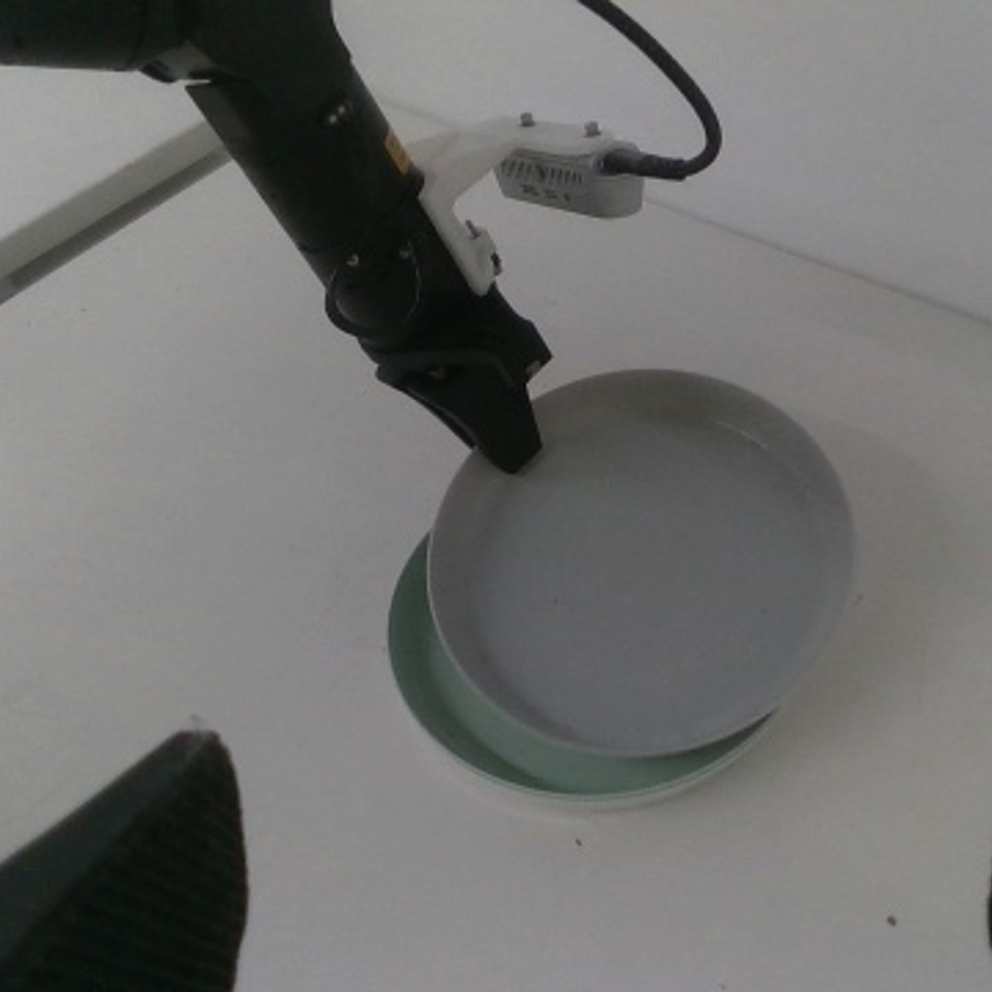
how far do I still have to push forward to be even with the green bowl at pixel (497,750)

Looks like 353 millimetres.

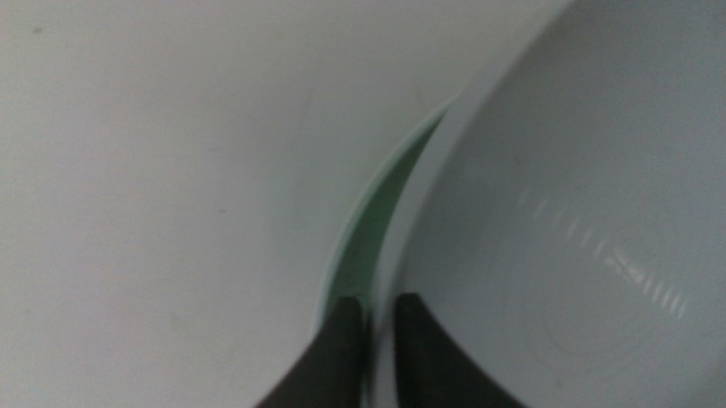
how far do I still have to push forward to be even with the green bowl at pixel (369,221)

Looks like 53 millimetres.

